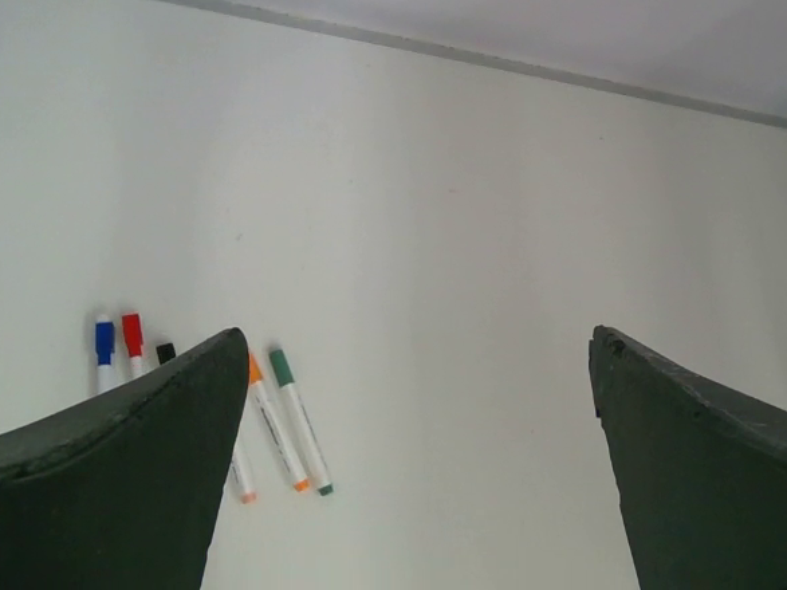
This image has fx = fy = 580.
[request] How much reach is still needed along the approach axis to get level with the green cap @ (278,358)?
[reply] 16.8 cm
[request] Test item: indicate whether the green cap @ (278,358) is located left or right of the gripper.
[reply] left
